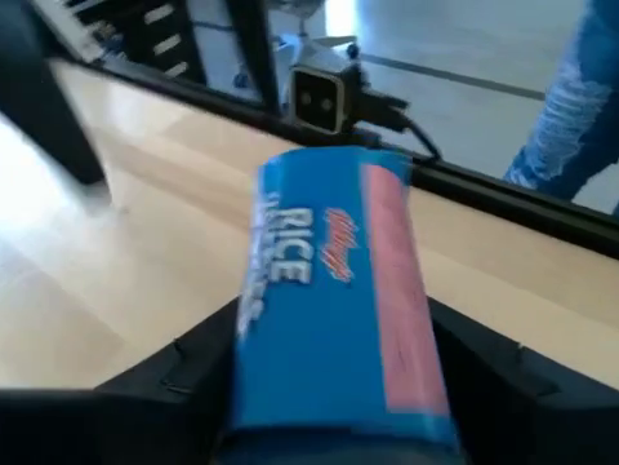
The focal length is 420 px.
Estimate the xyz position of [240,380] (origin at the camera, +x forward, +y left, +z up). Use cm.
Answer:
(6.7, 1.1, -2.4)

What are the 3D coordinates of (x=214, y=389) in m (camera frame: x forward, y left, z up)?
(0.064, 0.015, -0.024)

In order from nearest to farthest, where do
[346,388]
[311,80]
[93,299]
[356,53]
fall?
[346,388], [93,299], [311,80], [356,53]

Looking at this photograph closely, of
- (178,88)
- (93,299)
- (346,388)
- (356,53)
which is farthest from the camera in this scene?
(356,53)

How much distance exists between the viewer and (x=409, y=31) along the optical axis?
2379mm

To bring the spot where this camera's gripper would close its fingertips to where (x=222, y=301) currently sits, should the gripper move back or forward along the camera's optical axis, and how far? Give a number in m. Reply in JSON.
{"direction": "forward", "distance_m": 0.118}

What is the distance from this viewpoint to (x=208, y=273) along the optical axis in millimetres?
242

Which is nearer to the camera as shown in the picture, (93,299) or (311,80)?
(93,299)

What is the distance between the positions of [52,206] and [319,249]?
0.29 metres

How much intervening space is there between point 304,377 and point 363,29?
2701 mm

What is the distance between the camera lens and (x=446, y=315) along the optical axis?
0.292ft

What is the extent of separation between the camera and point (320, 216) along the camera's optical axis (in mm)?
82

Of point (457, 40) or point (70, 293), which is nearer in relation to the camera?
point (70, 293)

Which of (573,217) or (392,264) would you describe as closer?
(392,264)

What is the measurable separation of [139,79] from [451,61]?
79.58 inches

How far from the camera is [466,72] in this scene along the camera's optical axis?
79.16 inches

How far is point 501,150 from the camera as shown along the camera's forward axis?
5.233 feet

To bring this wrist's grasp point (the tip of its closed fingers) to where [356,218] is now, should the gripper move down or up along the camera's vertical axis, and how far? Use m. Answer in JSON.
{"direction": "up", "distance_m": 0.023}

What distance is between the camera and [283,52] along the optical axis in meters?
2.06

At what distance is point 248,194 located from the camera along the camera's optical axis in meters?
0.29

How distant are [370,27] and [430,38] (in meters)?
0.36

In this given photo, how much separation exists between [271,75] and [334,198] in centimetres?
4.6

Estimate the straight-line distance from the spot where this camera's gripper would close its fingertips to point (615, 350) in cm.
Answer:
16.2

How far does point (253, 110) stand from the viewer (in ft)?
1.17

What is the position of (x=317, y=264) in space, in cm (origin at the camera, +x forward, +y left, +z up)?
(7.6, -0.1, -0.6)

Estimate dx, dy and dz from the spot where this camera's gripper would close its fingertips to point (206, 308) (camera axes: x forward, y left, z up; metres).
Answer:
(0.116, 0.062, -0.021)

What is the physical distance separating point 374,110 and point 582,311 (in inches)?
6.66
